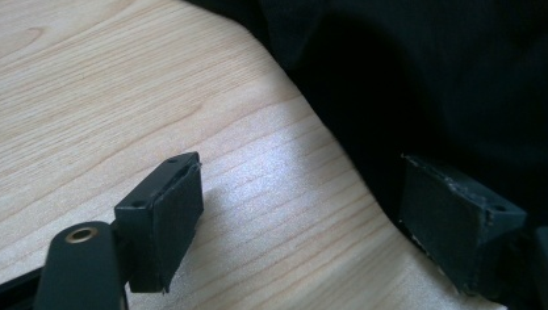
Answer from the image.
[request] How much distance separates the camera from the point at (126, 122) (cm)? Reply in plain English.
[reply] The point at (126, 122) sits about 12.2 cm away.
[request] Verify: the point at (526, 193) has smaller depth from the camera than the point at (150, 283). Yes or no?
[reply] no
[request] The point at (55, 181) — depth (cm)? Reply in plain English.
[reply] About 10.9 cm.
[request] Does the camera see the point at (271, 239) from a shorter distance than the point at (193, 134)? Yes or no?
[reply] yes
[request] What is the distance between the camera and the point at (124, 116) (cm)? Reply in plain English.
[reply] Looks like 12.4 cm.
